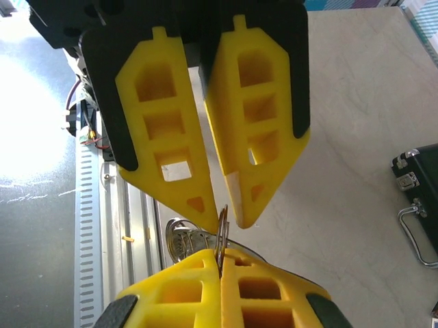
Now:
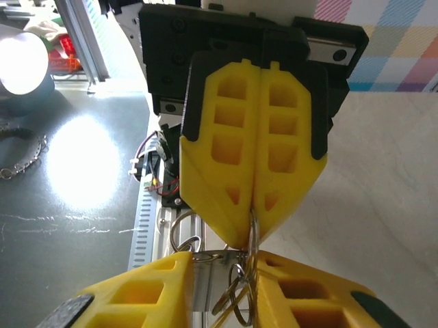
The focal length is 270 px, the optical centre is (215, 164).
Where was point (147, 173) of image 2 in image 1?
[82, 126]
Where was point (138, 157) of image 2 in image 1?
[69, 108]
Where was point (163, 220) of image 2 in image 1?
[107, 176]
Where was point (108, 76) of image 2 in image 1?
[14, 9]
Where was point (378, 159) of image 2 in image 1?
[332, 85]
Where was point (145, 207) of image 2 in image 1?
[85, 164]
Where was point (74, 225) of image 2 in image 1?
[4, 194]
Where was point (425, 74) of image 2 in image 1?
out of view
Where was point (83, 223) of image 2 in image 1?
[14, 191]
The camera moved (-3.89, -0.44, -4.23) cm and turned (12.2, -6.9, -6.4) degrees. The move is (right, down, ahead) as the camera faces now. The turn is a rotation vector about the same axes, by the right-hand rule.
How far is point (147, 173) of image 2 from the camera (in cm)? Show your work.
Same point in image 1: (82, 126)
Lens distortion: small
Without the rotation = (82, 126) rotated by (-12.2, 6.9, 6.4) degrees = (123, 172)
Disparity in x = 123 - 147 = -24 px
Pixels from centre = 123 - 215 = -92 px
Depth = (focal length × move right - pixels from centre × move ahead) / disparity = (270 × (-3.89) - (-92) × (-4.23)) / (-24) = (-1050.3 - 389.16) / (-24) = -1439.46 / (-24) = 60.0 cm
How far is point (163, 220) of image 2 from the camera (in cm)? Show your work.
Same point in image 1: (107, 176)
Lens distortion: small
Without the rotation = (107, 176) rotated by (-12.2, 6.9, 6.4) degrees = (137, 223)
Disparity in x = 137 - 163 = -26 px
Pixels from centre = 137 - 215 = -78 px
Depth = (focal length × move right - pixels from centre × move ahead) / disparity = (270 × (-3.89) - (-78) × (-4.23)) / (-26) = (-1050.3 - 329.94) / (-26) = -1380.24 / (-26) = 53.1 cm
